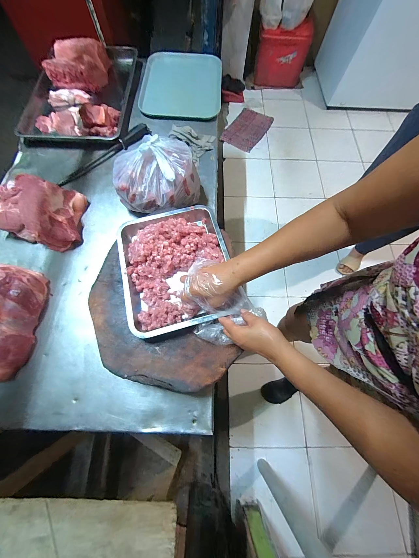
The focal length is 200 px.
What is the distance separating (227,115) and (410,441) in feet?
7.752

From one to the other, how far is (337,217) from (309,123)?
217.0cm

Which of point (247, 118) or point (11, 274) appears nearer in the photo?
point (11, 274)

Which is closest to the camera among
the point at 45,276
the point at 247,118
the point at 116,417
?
the point at 116,417

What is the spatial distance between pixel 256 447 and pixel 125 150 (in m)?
1.478

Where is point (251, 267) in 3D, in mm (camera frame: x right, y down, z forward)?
(79, -22, 372)

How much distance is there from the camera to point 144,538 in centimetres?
30.6

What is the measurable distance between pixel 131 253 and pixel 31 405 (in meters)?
0.444

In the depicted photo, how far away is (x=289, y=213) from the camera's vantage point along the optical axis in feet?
4.818

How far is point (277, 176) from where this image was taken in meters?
1.624

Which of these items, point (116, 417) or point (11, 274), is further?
point (11, 274)

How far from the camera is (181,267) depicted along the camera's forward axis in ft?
1.662

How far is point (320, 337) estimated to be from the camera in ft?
1.665

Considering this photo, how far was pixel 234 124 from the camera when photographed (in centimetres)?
178.1

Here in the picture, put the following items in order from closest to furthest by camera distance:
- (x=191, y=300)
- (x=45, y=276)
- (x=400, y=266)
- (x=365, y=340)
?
1. (x=400, y=266)
2. (x=365, y=340)
3. (x=191, y=300)
4. (x=45, y=276)

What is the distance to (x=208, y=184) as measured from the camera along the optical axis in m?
0.733

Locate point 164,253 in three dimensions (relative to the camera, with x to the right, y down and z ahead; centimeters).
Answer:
(-11.0, -6.3, 48.4)

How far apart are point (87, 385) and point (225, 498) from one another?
0.922m

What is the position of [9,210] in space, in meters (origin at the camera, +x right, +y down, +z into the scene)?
(-0.608, -0.210, 0.603)

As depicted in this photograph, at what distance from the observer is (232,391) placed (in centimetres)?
107.0

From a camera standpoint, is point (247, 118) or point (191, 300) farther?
point (247, 118)

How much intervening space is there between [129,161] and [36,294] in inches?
18.00

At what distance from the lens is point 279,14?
5.418ft
